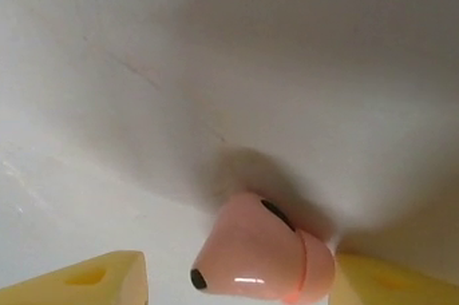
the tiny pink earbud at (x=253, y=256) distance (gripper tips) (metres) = 0.015
